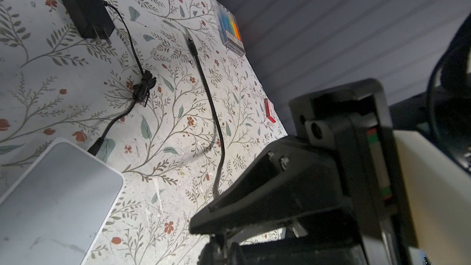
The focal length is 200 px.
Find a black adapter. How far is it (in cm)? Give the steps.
Pixel: (83, 3)
Edges: (72, 19), (103, 2)
Size in pixels = √((103 - 72)² + (19 - 2)²) = 35 px
Real size ≈ 4.2 cm
Depth = focal length × real size / size in pixels = 200 × 4.2 / 35 = 24.0 cm
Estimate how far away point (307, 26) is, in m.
0.586
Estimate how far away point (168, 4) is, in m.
0.404
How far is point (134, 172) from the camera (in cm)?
23.4
